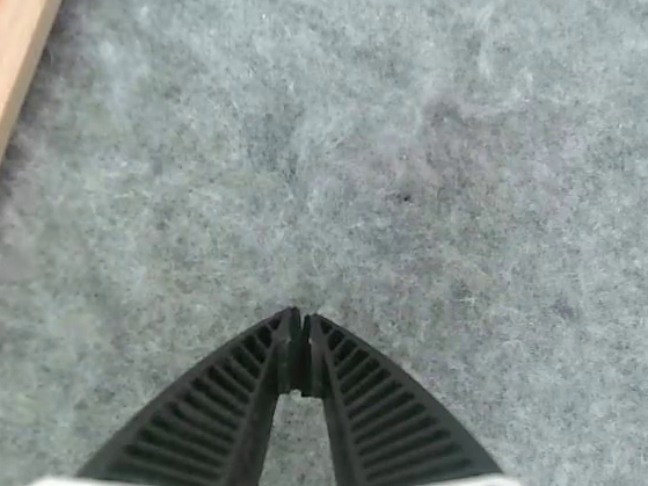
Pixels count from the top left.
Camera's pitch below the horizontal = 75 degrees
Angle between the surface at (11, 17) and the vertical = 85 degrees
